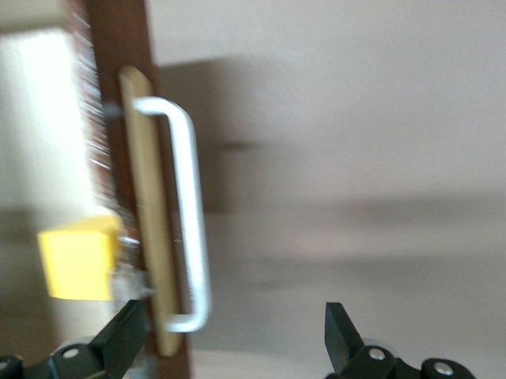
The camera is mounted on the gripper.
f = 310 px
**Judging by the photo, are the gripper fingertips left of the yellow block located at column 80, row 252 or right of it?**
right

**Looking at this image, would you say the handle located at column 150, row 106 sits more than 20 cm from the gripper's fingertips in a direct line?**
no

**Is advancing the gripper 2 cm too little to take its fingertips up to the yellow block located at column 80, row 252?**
yes

**With respect to the image's vertical axis, is the yellow block located at column 80, row 252 displaced down or up from the handle located at column 150, row 106?**
down

